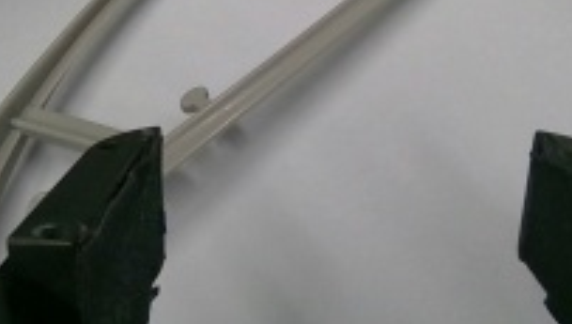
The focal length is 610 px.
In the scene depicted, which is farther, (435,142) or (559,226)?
(435,142)

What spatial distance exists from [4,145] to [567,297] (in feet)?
0.606

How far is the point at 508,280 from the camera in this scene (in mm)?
176

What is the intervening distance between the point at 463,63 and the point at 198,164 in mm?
101

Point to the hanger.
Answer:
(294, 69)

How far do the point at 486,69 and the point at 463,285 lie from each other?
8.3 centimetres

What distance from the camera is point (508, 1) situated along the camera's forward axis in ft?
0.770

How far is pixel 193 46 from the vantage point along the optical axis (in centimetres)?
23.3

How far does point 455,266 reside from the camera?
0.587ft

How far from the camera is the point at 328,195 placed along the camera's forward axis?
194 mm

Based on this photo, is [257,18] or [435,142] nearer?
[435,142]

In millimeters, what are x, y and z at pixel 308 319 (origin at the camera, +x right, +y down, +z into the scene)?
(6, 44, 173)

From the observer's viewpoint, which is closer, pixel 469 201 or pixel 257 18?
pixel 469 201

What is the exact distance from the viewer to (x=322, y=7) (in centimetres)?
24.0

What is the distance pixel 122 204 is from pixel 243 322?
0.100 m

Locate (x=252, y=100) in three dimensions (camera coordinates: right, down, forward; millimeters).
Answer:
(-12, -22, 215)

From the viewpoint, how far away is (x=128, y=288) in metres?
0.084

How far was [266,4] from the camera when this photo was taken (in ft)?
0.796
